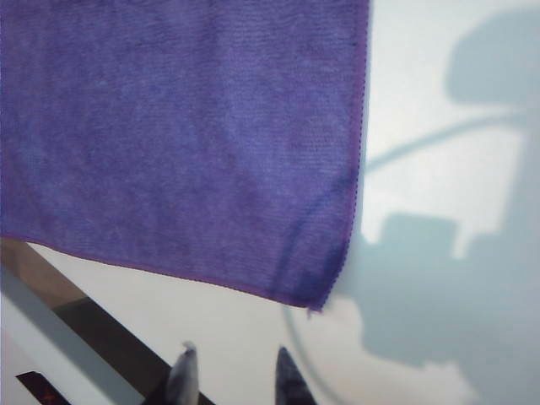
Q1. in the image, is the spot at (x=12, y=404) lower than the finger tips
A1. yes

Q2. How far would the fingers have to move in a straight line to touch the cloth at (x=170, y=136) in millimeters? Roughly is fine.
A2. 132 mm

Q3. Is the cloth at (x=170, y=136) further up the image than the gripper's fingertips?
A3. yes

